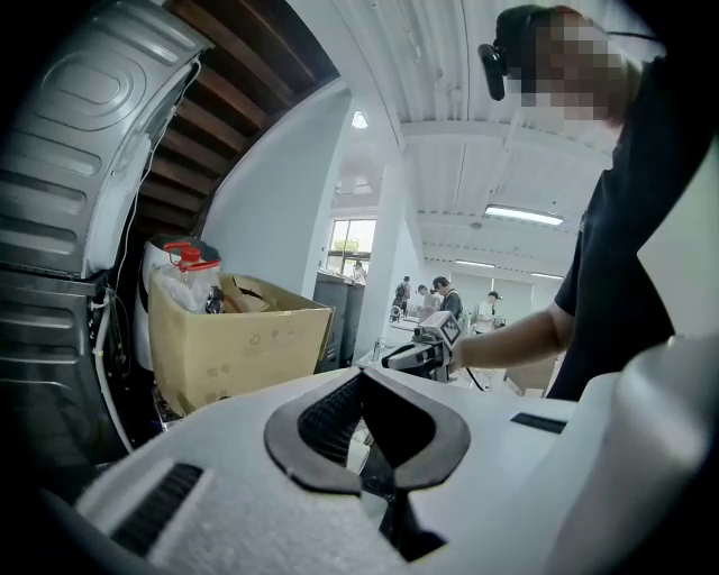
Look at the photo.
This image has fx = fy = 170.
Say whether the spot at (482,165) sits closer to the lens than the spot at (428,253) does. Yes.
I'm trying to figure out if the spot at (439,240) or the spot at (407,173) is closer to the camera. Which? Answer in a sentence. Between the spot at (439,240) and the spot at (407,173), the one that comes first in depth is the spot at (407,173).
Give me the depth of the spot at (301,211). Answer in a sentence. Looking through the camera, the spot at (301,211) is about 0.9 m away.
Could you estimate how far the spot at (247,227) is from the camera? Answer in a sentence. From where the picture was taken, the spot at (247,227) is about 1.1 m away.
how far apart the spot at (247,227) and the spot at (301,211)
Answer in a sentence. The direct distance between the spot at (247,227) and the spot at (301,211) works out to 0.6 m.
Depth reading at the spot at (238,327)? Answer in a sentence. The camera sees the spot at (238,327) at a depth of 0.3 m.
Can you measure the spot at (428,253) to the spot at (482,165)? Answer in a sentence. The segment joining the spot at (428,253) and the spot at (482,165) has a length of 3.4 m.
